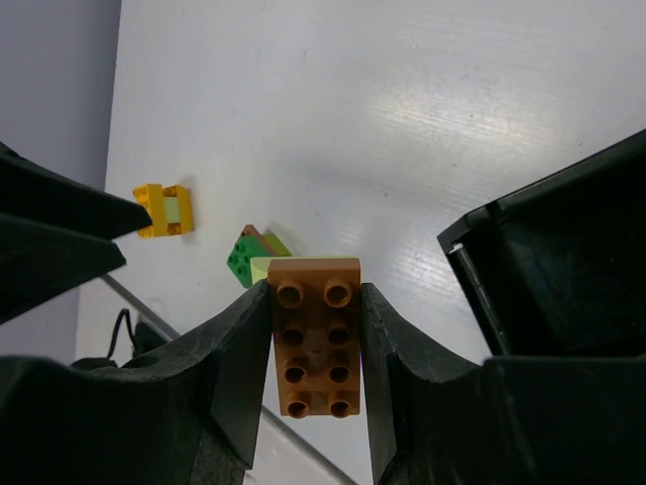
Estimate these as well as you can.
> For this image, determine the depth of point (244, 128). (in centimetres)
43.8
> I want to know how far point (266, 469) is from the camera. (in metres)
0.465
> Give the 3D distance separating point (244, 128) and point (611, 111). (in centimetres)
33.5
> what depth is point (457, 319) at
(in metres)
0.315
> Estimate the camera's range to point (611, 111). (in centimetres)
24.4
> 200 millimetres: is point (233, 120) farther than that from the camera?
Yes
